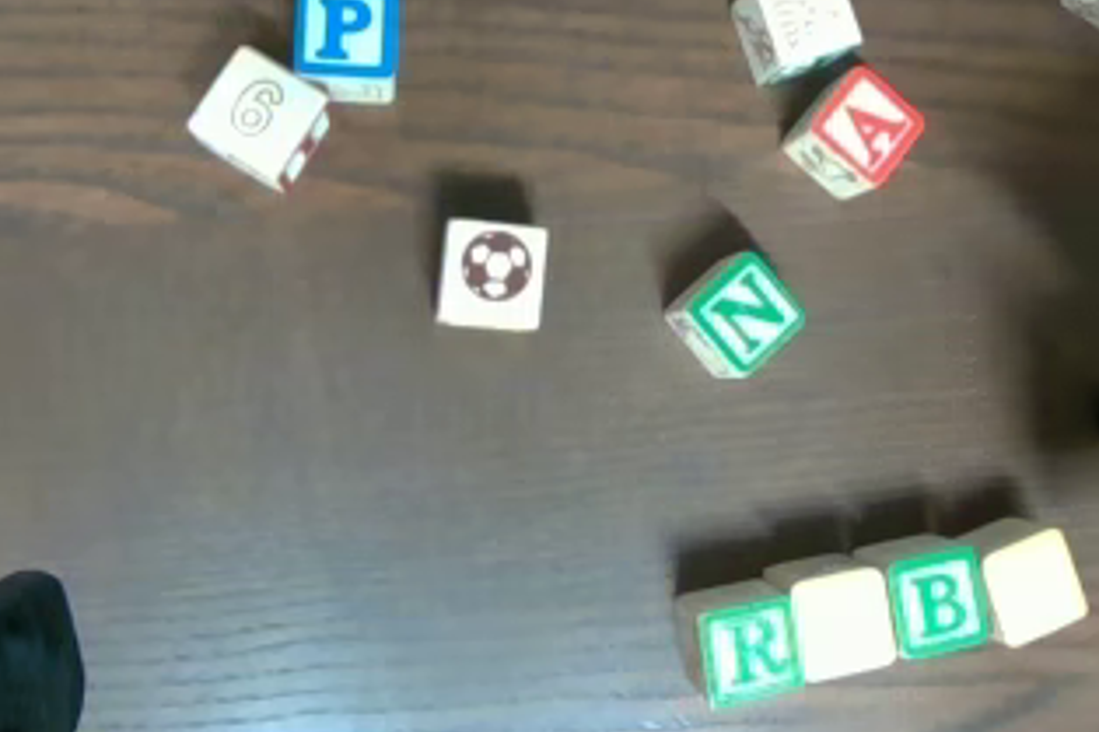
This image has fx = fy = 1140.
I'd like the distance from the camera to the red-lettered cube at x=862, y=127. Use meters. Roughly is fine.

0.37

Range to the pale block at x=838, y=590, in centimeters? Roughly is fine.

35

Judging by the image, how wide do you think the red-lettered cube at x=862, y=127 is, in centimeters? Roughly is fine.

4

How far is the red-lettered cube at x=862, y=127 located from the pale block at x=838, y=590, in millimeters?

145

